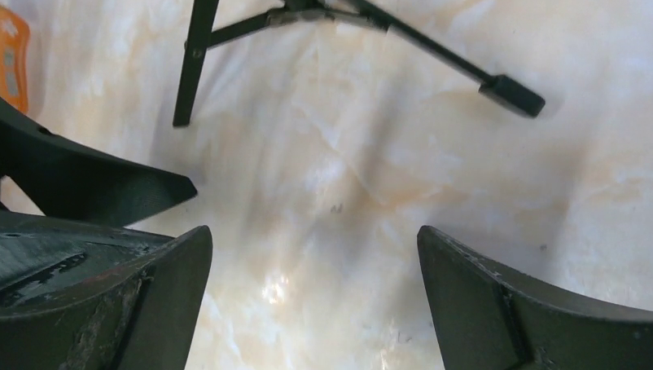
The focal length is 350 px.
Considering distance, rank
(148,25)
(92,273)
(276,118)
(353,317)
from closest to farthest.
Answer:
(92,273) < (353,317) < (276,118) < (148,25)

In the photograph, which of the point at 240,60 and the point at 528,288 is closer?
the point at 528,288

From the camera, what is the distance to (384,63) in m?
0.163

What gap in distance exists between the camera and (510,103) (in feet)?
0.417

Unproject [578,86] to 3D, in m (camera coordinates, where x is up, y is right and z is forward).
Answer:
(0.036, 0.093, 0.129)

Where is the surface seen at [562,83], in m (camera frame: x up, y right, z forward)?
(0.038, 0.089, 0.132)

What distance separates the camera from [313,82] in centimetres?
17.9

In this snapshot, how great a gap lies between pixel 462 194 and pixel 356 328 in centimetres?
7.9

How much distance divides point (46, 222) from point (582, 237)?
0.643 ft

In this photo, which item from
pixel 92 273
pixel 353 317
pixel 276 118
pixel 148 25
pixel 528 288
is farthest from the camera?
pixel 148 25

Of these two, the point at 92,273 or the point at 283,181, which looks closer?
the point at 92,273

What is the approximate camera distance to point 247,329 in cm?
19.4

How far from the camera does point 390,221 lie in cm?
16.0

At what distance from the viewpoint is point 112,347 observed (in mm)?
77

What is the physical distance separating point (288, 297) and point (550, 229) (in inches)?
4.84

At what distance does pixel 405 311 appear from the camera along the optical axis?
0.156 metres

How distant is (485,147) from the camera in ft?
0.469

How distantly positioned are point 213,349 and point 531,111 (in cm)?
20.2

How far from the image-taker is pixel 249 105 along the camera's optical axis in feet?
0.646

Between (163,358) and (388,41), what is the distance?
0.152m

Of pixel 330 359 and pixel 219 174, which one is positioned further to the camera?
pixel 219 174

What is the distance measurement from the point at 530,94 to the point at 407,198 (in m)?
0.062

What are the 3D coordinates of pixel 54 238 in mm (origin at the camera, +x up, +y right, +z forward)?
(-18, -94, 120)
